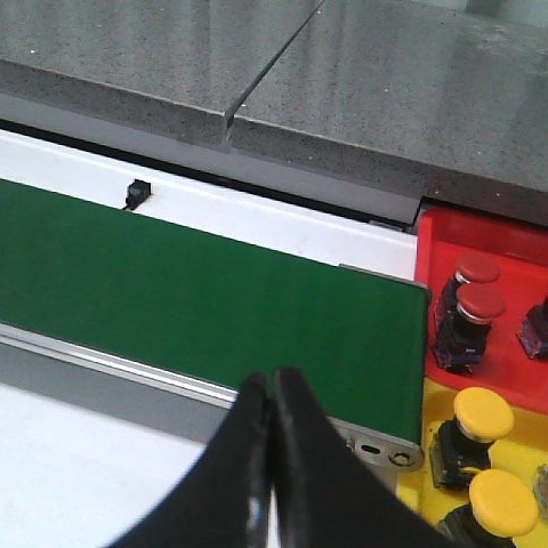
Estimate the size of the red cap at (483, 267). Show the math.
Real span: about 3.5 cm
Edges: (456, 267), (498, 267)
Apparent span = 498 - 456 = 42 px
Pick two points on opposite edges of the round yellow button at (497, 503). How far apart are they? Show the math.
Real span: about 3.6 cm
Edges: (470, 503), (536, 503)
Apparent span = 536 - 470 = 66 px
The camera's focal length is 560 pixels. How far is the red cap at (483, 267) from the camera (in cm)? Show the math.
Depth = focal length * real span / apparent span = 560 * 3.5 / 42 = 46.7 cm
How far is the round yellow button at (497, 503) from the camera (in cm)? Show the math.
Depth = focal length * real span / apparent span = 560 * 3.6 / 66 = 30.5 cm
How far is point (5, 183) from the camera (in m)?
0.503
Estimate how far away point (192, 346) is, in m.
0.386
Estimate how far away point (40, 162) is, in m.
0.655
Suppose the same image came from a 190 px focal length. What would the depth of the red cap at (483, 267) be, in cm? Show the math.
Depth = focal length * real span / apparent span = 190 * 3.5 / 42 = 15.8 cm
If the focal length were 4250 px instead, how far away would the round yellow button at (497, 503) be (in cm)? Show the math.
Depth = focal length * real span / apparent span = 4250 * 3.6 / 66 = 231.8 cm
